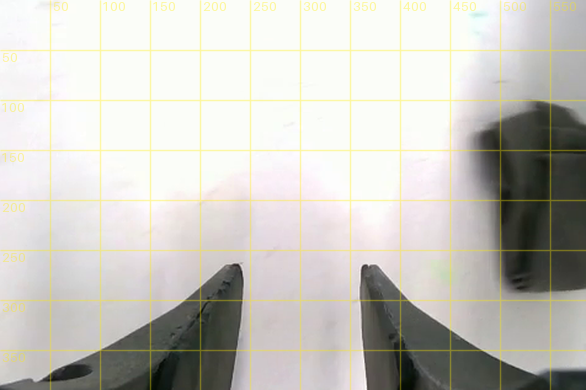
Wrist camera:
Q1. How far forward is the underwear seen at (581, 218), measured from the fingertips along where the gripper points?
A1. 0.080 meters from the fingertips.

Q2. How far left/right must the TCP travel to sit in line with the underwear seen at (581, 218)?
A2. Looks like 0.144 meters right.

